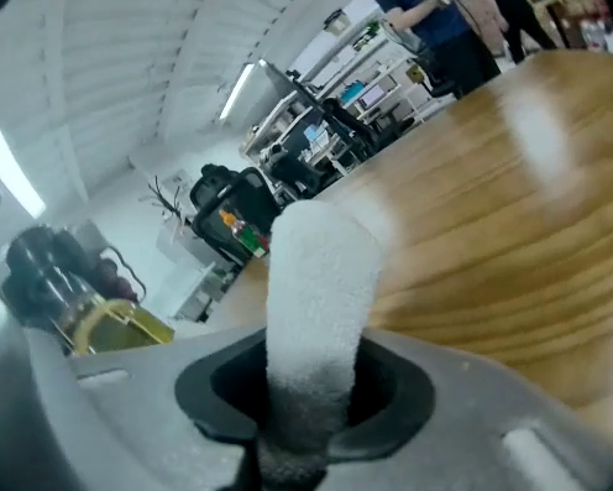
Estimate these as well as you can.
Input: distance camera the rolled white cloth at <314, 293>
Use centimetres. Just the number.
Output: 7.7
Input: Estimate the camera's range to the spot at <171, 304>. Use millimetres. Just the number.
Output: 1713
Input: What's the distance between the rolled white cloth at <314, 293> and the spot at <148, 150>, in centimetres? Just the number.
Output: 367.1
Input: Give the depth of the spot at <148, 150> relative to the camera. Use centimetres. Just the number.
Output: 225.0
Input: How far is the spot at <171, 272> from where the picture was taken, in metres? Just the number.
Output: 1.495
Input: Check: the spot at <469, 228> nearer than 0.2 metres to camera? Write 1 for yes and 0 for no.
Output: 1
